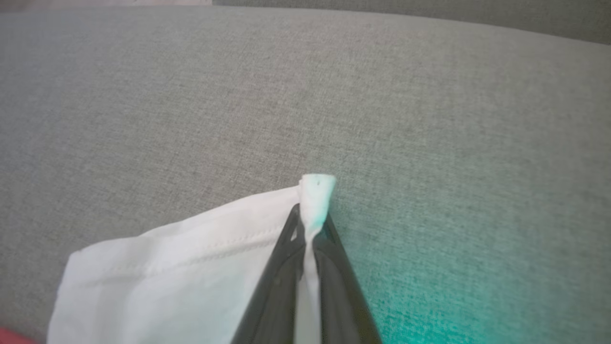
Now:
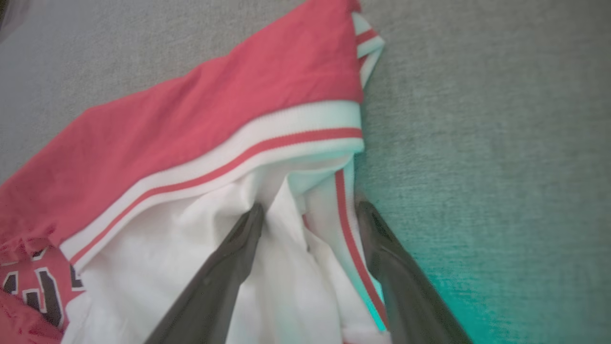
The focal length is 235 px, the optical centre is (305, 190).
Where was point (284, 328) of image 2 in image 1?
out of view
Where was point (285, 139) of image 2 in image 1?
out of view
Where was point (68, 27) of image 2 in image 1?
[97, 123]
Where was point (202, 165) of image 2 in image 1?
out of view
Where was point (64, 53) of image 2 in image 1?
[75, 171]
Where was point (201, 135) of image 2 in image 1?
out of view
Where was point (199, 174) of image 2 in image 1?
out of view
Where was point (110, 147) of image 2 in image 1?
out of view
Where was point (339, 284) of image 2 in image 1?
out of view
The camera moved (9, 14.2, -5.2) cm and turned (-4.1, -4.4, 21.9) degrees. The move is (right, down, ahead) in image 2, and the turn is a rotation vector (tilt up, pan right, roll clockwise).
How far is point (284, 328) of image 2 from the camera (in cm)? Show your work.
In image 1: out of view, so can't triangulate
Estimated depth ≈ 9.6 cm
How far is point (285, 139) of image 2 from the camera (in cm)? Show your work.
In image 1: out of view, so can't triangulate
Estimated depth ≈ 8.9 cm
